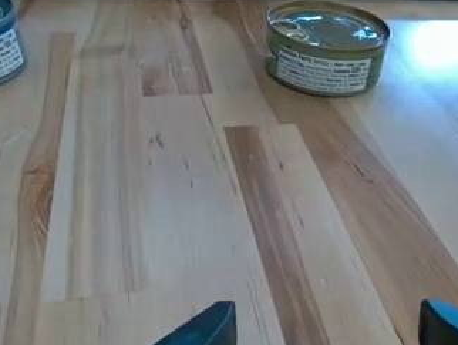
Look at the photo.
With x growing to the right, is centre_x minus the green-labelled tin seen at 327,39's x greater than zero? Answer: no
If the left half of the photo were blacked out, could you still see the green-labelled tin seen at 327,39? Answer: yes
